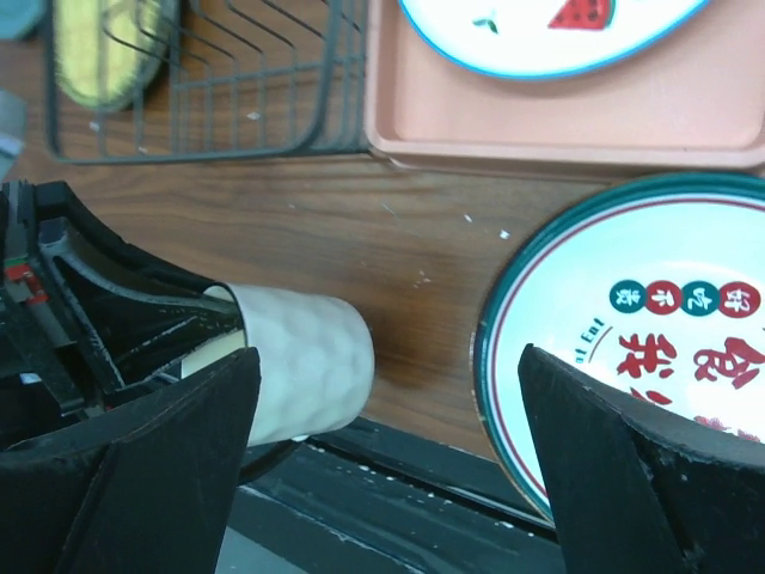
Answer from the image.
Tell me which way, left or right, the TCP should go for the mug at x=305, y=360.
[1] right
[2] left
[2]

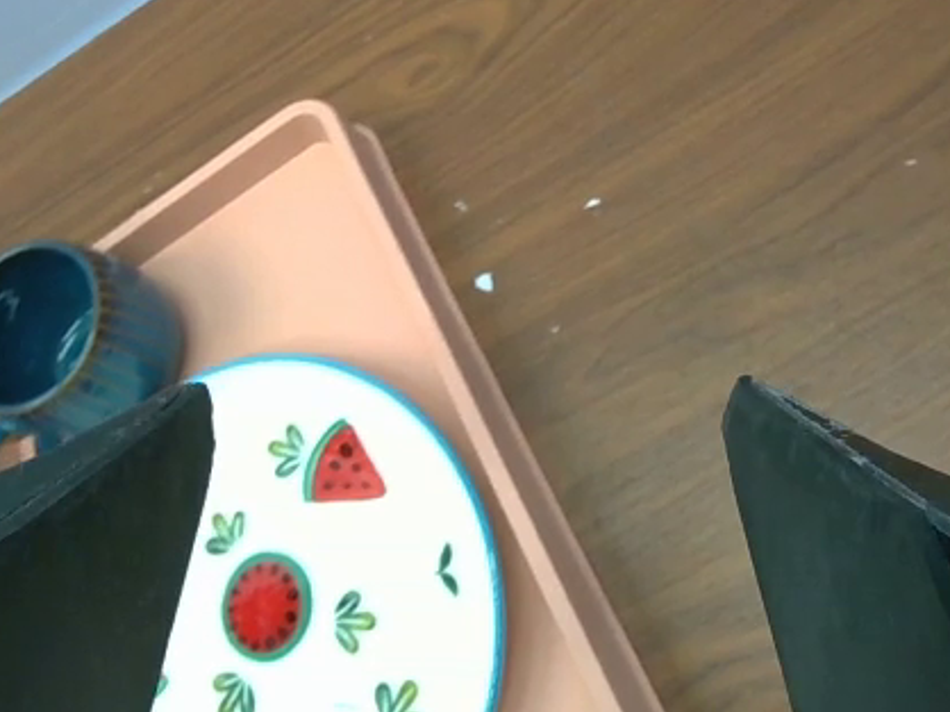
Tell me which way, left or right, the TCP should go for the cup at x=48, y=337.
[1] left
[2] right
[1]

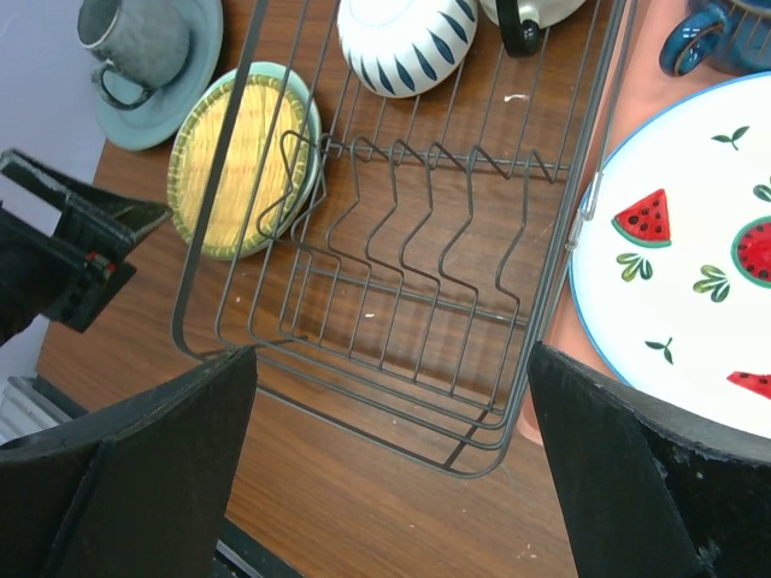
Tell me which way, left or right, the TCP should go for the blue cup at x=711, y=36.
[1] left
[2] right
[2]

